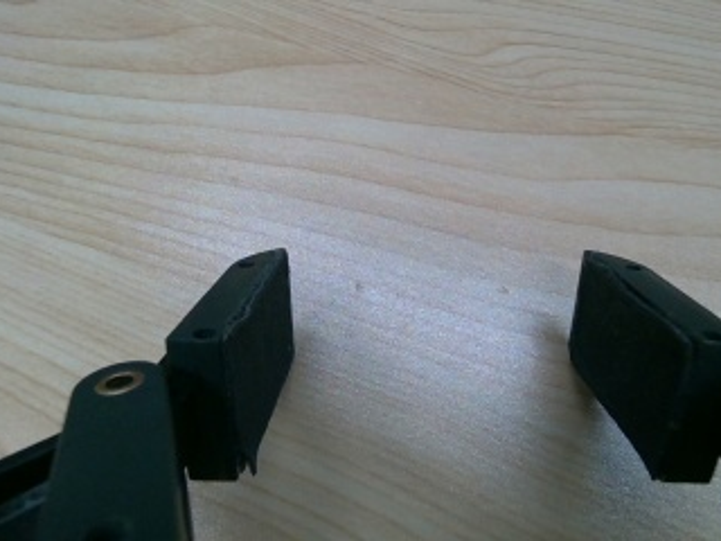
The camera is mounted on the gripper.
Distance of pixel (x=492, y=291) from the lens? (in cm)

11.1 cm, roughly.

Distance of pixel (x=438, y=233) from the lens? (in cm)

11.9 cm, roughly.

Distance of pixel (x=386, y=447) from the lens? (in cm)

9.6 cm, roughly.

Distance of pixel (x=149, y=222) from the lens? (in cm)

12.6 cm, roughly.

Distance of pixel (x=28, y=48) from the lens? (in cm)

16.2 cm, roughly.

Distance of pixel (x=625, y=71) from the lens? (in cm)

14.4 cm, roughly.

